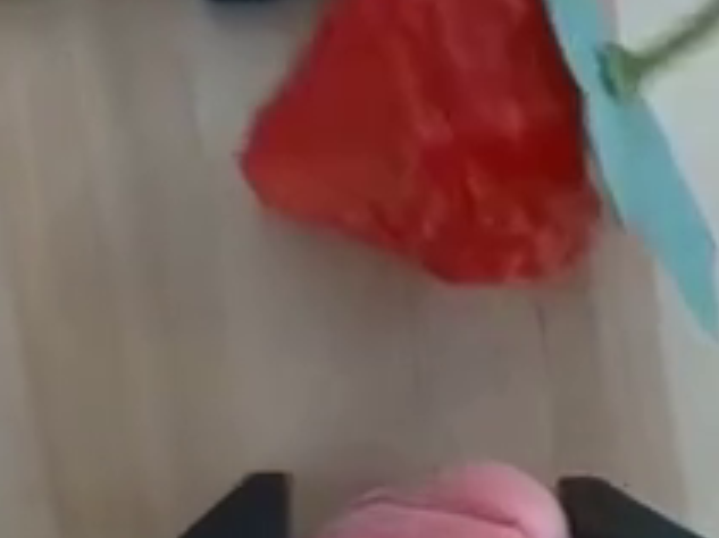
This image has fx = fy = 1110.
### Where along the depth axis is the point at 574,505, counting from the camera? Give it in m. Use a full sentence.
Relative to the camera, the point at 574,505 sits at a depth of 0.099 metres.

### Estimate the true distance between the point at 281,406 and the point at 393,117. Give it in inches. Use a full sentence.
The actual distance between the point at 281,406 and the point at 393,117 is close to 1.3 inches.

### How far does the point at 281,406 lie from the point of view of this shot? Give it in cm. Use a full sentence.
Relative to the camera, the point at 281,406 sits at a depth of 11.6 centimetres.

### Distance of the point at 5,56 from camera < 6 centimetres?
no

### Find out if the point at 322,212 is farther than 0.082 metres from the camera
yes

